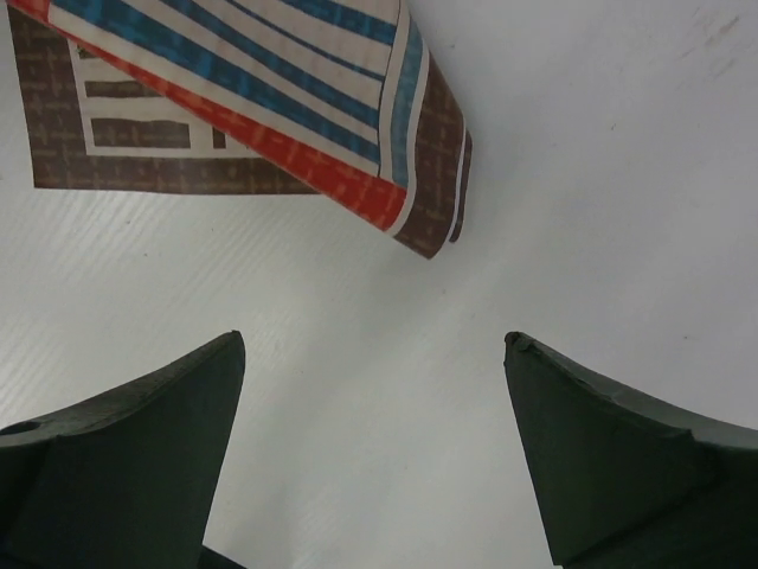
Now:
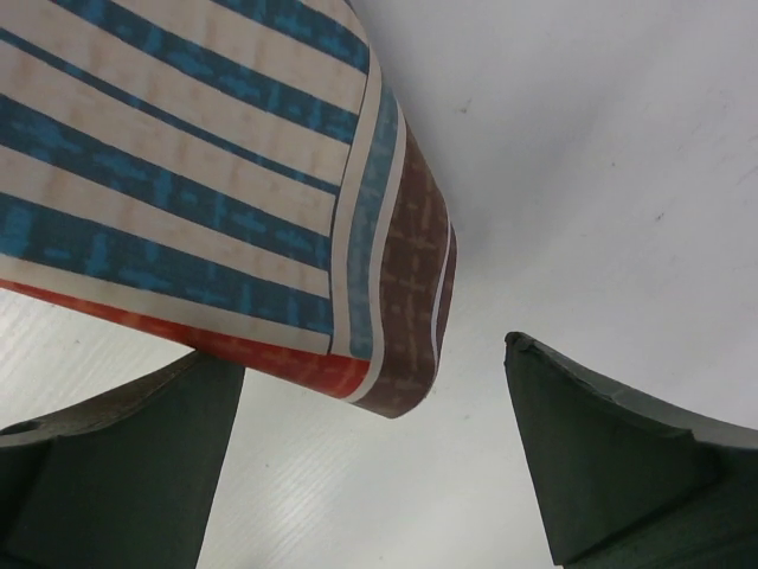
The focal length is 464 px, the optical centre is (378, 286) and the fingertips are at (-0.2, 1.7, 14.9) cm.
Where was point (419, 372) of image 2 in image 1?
[443, 208]
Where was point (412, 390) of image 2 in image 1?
[439, 221]
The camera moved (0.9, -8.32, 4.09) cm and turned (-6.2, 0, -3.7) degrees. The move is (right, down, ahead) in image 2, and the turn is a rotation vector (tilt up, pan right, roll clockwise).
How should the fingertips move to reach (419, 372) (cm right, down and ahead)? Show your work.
Match in image 1: (443, 208)
Lens distortion: small
With the camera's turn undone = (443, 208) rotated by (6.2, 0, 3.7) degrees = (451, 160)
Parallax in y = 160 − 372 = -212 px
Pixels from centre = 160 − 286 = -126 px
Depth = (focal length × move down − pixels from centre × move ahead) / parallax = (464 × (-8.32) − (-126) × 4.09) / (-212) = (-3860.48 − (-515.34)) / (-212) = -3345.14 / (-212) = 15.8 cm
Right of the camera = (x − centre x) × depth / focal length = (419 − 378) × 15.8 / 464 = 1.4 cm
Down from the camera = (y − centre y) × depth / focal length = (372 − 286) × 15.8 / 464 = 2.9 cm
Offset = (right, down, depth) − fingertips = (1.4, 2.9, 15.8) − (-0.2, 1.7, 14.9) = (1.6, 1.2, 0.9) cm
Between the fingers? maybe
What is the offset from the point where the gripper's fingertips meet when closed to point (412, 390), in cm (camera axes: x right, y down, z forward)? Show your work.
Match in image 1: (439, 221)
Lens distortion: small
With the camera's turn undone = (439, 221) rotated by (6.2, 0, 3.7) degrees = (446, 173)
Parallax in y = 173 − 390 = -217 px
Pixels from centre = 173 − 286 = -113 px
Depth = (focal length × move down − pixels from centre × move ahead) / parallax = (464 × (-8.32) − (-113) × 4.09) / (-217) = (-3860.48 − (-462.17)) / (-217) = -3398.31 / (-217) = 15.7 cm
Right of the camera = (x − centre x) × depth / focal length = (412 − 378) × 15.7 / 464 = 1.2 cm
Down from the camera = (y − centre y) × depth / focal length = (390 − 286) × 15.7 / 464 = 3.5 cm
Offset = (right, down, depth) − fingertips = (1.2, 3.5, 15.7) − (-0.2, 1.7, 14.9) = (1.4, 1.8, 0.8) cm
Between the fingers? maybe
